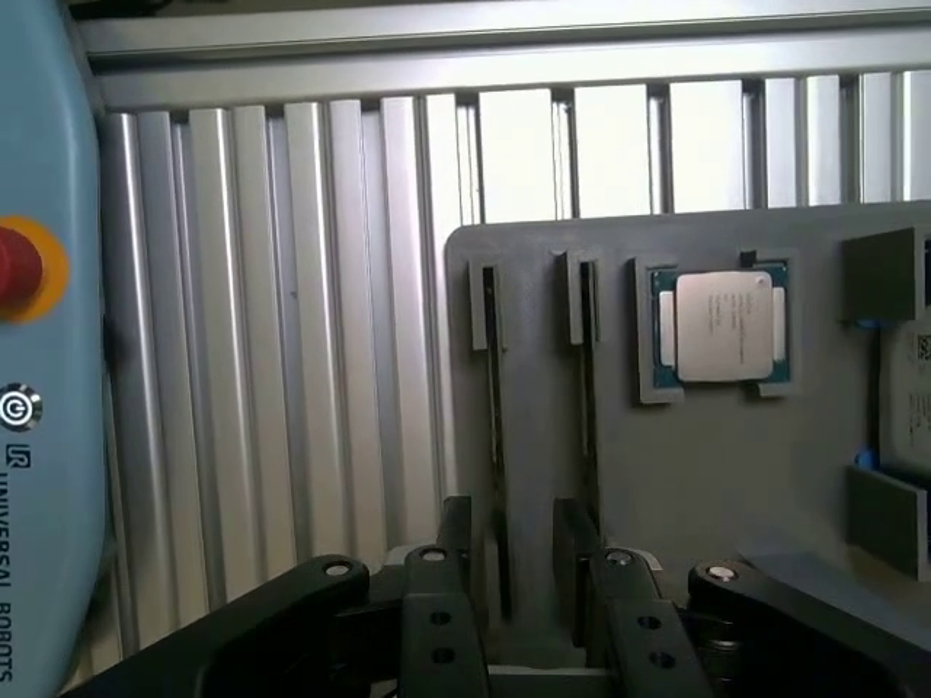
Input: Would a ruler show the processor chip near column 725, row 338 as wider than 3.3 in?
A. No
B. Yes
Output: A
Input: What's the camera depth reading for the processor chip near column 725, row 338?
A. 8.7 in
B. 14.9 in
Output: A
